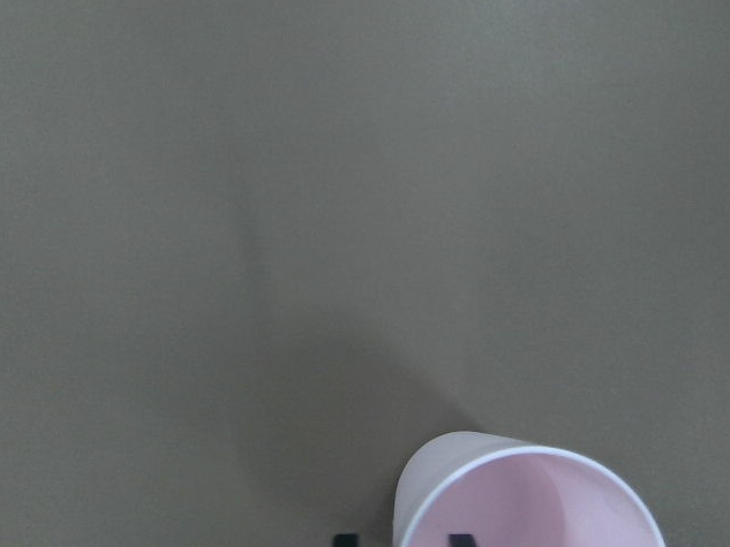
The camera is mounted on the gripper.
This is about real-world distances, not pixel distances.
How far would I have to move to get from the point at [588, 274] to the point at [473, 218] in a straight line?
5.6cm
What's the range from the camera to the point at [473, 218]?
23.5cm
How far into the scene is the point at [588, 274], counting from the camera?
23.5cm
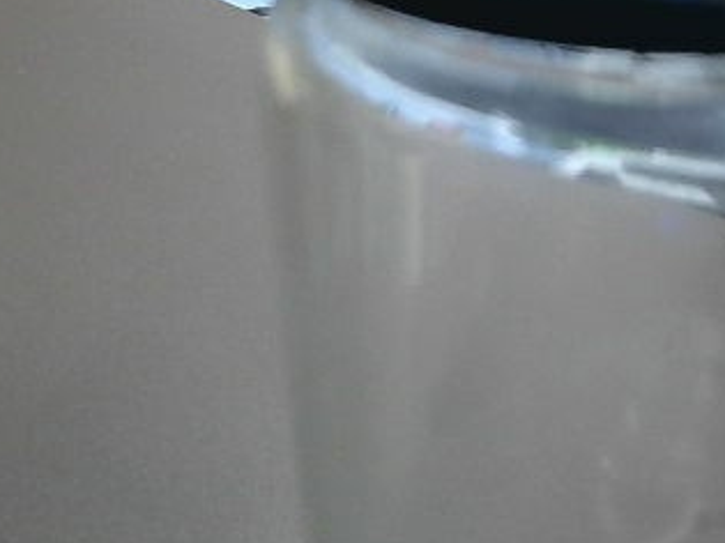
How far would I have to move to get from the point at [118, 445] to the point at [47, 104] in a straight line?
15.8cm
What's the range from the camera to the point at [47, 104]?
38.4cm
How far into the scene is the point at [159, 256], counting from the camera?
34.0cm
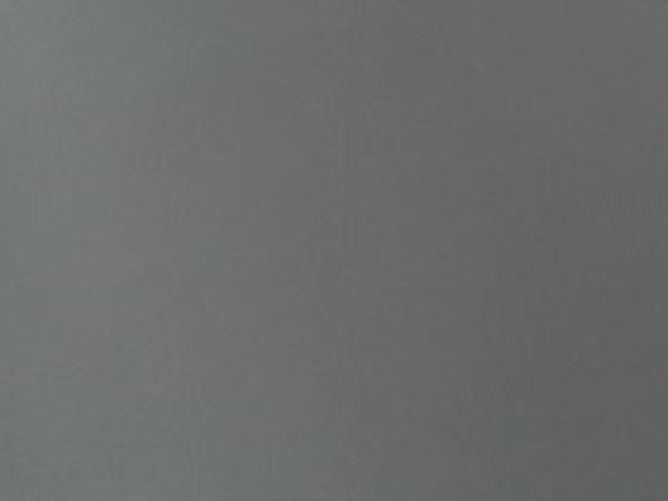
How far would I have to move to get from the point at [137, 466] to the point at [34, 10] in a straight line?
18.1cm
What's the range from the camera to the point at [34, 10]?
42.9cm
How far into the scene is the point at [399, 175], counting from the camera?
39.8cm
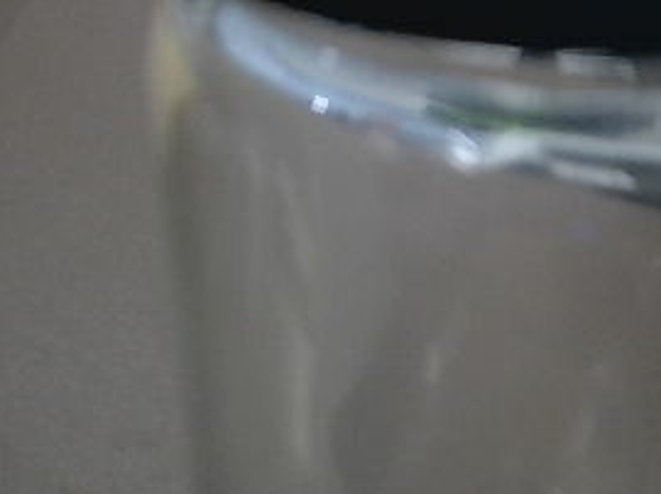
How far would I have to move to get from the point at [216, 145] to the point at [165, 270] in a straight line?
6.2cm
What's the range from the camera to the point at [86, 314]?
38.7cm
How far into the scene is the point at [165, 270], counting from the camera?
41.9cm
